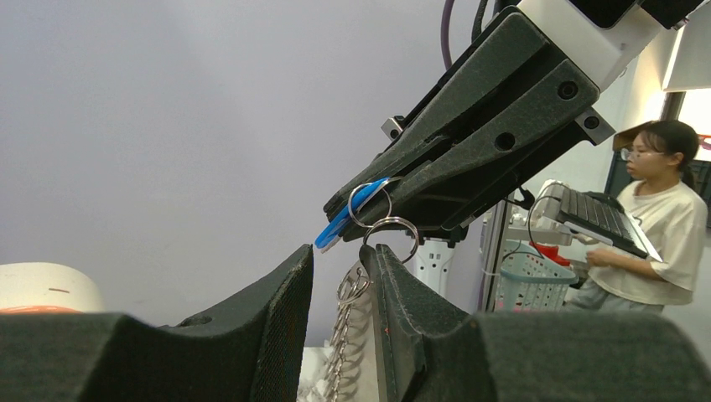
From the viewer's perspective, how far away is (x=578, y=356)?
3.1 cm

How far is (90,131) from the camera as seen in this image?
681 mm

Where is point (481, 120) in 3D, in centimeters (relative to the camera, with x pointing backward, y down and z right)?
(-16.5, -3.9, 5.6)

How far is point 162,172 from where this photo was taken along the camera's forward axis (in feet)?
2.354

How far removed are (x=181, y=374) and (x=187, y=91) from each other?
2.467ft

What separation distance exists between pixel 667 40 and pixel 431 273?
276.2cm

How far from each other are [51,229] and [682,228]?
6.882 ft

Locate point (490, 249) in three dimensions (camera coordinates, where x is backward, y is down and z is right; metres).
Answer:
(-0.833, 0.102, 0.301)

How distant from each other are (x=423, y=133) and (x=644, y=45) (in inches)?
3.99

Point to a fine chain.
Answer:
[344,327]

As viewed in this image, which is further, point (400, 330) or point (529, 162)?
point (529, 162)

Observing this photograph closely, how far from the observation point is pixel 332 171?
76.9cm

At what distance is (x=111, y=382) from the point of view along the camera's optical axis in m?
0.032

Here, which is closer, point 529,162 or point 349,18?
point 529,162

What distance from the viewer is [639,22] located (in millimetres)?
154

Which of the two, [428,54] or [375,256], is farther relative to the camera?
[428,54]

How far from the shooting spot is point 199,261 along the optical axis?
2.534ft

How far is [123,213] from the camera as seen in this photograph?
72.6 centimetres
